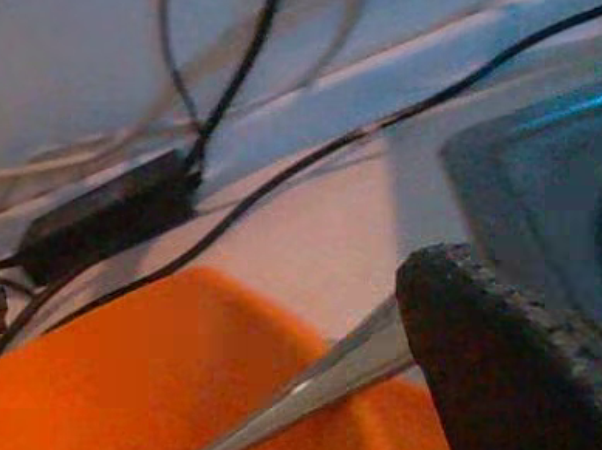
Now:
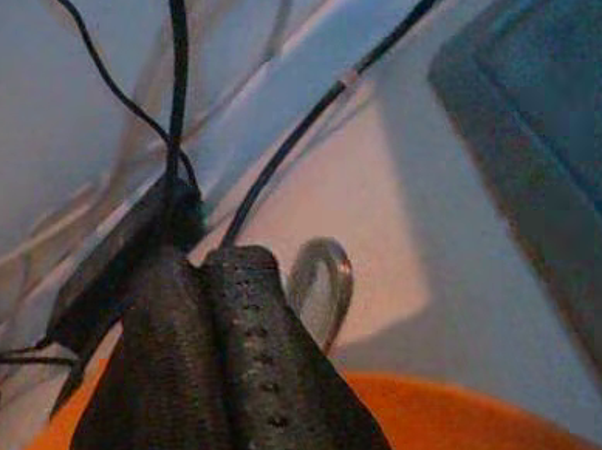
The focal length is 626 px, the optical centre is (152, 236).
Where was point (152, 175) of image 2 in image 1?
[162, 148]
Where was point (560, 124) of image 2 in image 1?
[546, 226]
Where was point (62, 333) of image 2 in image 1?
[28, 261]
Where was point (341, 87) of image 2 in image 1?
[361, 133]
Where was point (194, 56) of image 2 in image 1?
hidden
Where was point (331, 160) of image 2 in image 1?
[335, 191]
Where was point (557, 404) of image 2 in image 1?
hidden
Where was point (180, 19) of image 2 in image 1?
[264, 24]
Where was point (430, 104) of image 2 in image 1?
[438, 175]
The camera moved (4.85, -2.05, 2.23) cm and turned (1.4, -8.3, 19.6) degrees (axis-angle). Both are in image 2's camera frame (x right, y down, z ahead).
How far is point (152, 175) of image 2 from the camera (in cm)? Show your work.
Same point in image 1: (162, 148)
Lens distortion: small
Without the rotation = (162, 148) rotated by (-1.4, 8.3, -19.6) degrees = (224, 149)
Disparity in x = 224 − 152 = 72 px
Pixels from centre = 224 − 152 = 72 px
Depth = (focal length × move right − pixels from centre × move ahead) / disparity = (626 × 4.85 − 72 × 2.23) / 72 = (3036.1 − 160.56) / 72 = 2875.54 / 72 = 39.9 cm
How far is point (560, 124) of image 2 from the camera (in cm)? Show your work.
Same point in image 1: (546, 226)
Lens distortion: small
Without the rotation = (546, 226) rotated by (-1.4, 8.3, -19.6) degrees = (656, 79)
Disparity in x = 656 − 560 = 96 px
Pixels from centre = 656 − 152 = 504 px
Depth = (focal length × move right − pixels from centre × move ahead) / disparity = (626 × 4.85 − 504 × 2.23) / 96 = (3036.1 − 1123.92) / 96 = 1912.18 / 96 = 19.9 cm
